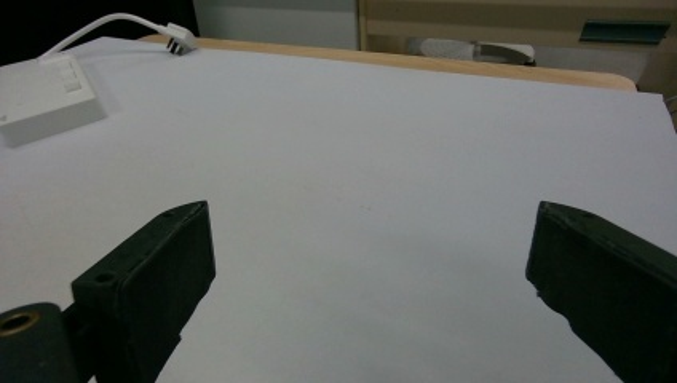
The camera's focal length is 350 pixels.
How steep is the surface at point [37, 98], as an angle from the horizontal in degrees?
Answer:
1
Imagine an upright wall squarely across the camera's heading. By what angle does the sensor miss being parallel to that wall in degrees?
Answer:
40
